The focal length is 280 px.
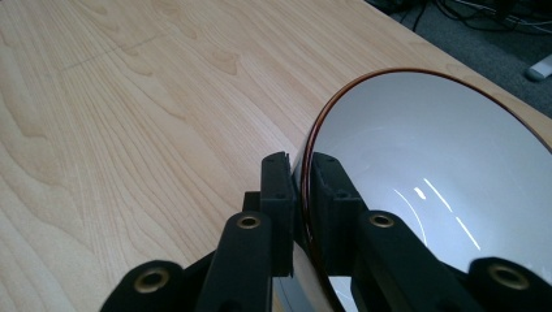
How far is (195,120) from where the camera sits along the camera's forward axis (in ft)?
0.763

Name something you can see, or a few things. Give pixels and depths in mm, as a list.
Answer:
- bowl (444, 176): 156 mm

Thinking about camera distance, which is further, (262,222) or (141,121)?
(141,121)

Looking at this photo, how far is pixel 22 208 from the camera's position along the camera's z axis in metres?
0.192

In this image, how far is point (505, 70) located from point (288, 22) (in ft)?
4.702

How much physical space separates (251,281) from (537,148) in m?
0.132

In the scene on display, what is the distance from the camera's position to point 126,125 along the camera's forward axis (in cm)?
22.9

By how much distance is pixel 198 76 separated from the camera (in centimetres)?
25.9

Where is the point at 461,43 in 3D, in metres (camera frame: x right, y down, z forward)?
(0.903, -0.546, 1.363)

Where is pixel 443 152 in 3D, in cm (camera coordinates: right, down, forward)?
(9.0, -0.2, 15.1)

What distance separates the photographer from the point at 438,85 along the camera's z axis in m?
0.134

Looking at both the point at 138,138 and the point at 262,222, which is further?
the point at 138,138

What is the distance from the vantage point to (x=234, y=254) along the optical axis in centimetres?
5.8

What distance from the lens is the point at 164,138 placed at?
0.732ft

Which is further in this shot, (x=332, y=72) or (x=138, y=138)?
(x=332, y=72)

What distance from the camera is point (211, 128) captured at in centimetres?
22.9

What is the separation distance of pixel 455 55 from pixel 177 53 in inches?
57.33

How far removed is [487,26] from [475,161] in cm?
174.5
